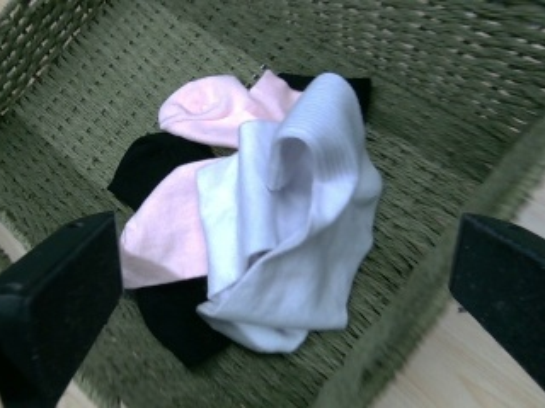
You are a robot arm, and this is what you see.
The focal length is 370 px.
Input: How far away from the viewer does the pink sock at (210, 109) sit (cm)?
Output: 29.2
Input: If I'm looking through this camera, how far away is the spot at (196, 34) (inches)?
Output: 12.9
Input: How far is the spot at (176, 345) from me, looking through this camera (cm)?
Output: 23.9
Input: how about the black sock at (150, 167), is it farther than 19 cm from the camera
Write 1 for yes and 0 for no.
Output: 1
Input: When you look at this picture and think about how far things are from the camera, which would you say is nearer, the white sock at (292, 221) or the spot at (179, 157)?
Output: white sock at (292, 221)
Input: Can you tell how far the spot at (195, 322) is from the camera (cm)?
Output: 24.4
